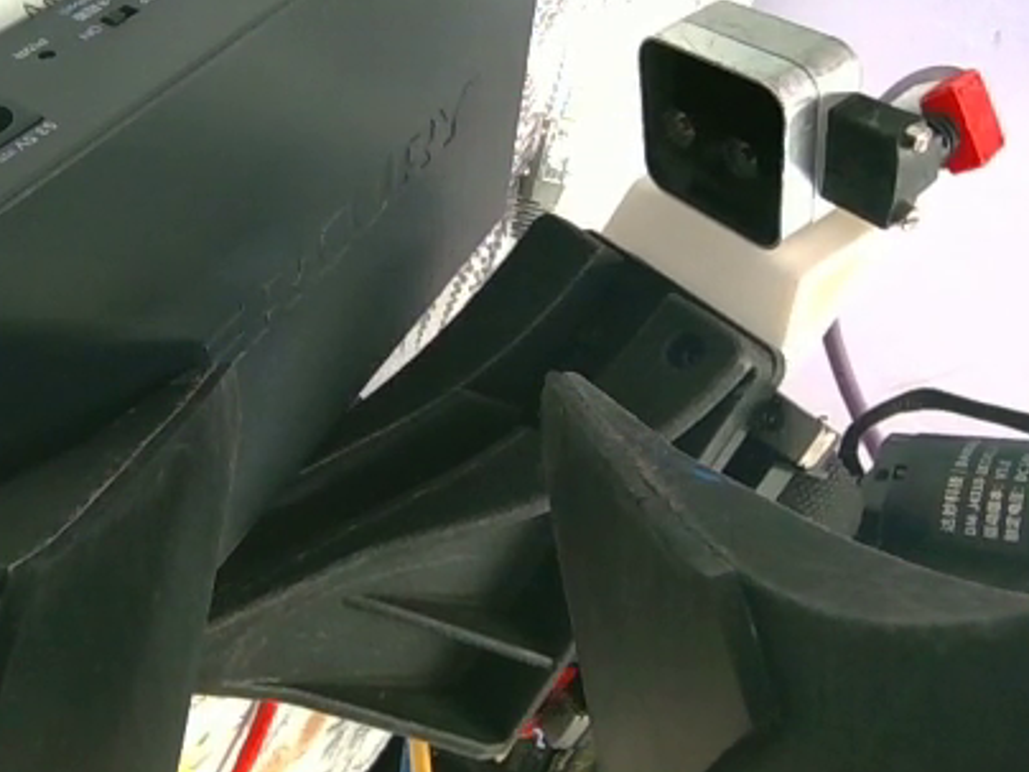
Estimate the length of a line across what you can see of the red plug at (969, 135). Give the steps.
Real size ≈ 1.8 cm
Edge pixels: (947, 82), (982, 164)
Size in pixels = √((982 - 947)² + (164 - 82)²) = 89 px
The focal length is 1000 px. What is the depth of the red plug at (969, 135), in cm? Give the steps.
Depth = focal length × real size / size in pixels = 1000 × 1.8 / 89 = 20.2 cm
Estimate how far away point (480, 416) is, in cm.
20.7
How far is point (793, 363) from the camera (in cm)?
20.7
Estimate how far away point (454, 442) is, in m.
0.20
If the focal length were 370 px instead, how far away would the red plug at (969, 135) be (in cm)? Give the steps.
Depth = focal length × real size / size in pixels = 370 × 1.8 / 89 = 7.5 cm
